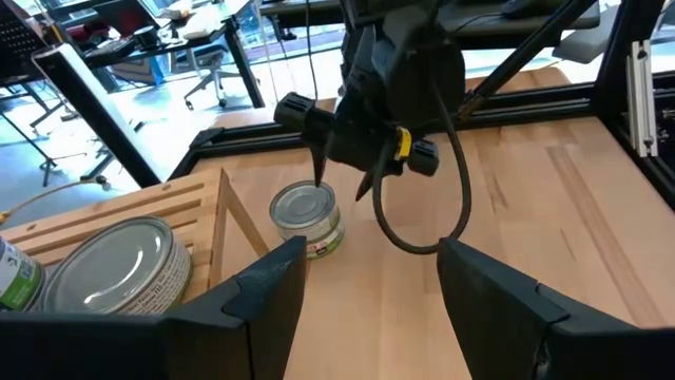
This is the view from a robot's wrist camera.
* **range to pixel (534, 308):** 6 centimetres.
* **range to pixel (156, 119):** 299 centimetres.
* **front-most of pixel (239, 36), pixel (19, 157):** Pixel (239, 36).
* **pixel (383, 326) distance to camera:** 36 centimetres.
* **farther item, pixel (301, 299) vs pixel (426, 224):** Pixel (426, 224).
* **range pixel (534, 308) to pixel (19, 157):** 411 centimetres.
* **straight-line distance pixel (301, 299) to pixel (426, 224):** 36 centimetres.
